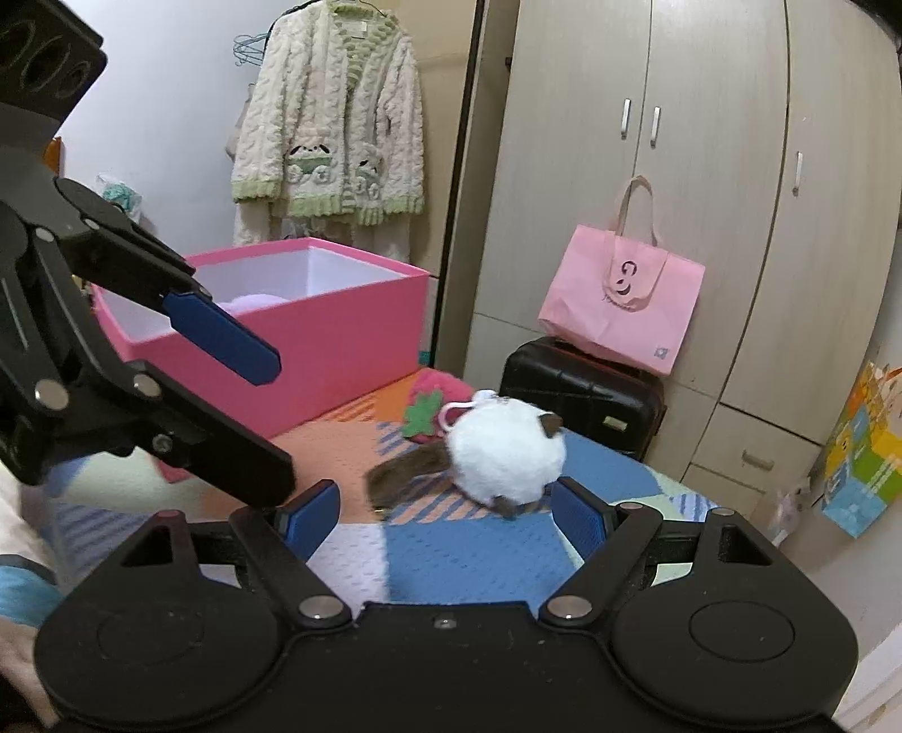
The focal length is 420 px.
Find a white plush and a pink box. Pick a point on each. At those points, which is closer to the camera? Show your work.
White plush: pixel (499, 446), depth: about 26.1 cm
Pink box: pixel (345, 329), depth: about 33.9 cm
Compare the depths: 26.1 < 33.9
Closer: white plush
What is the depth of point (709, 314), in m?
0.824
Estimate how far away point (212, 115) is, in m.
1.106
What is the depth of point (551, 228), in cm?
96.1
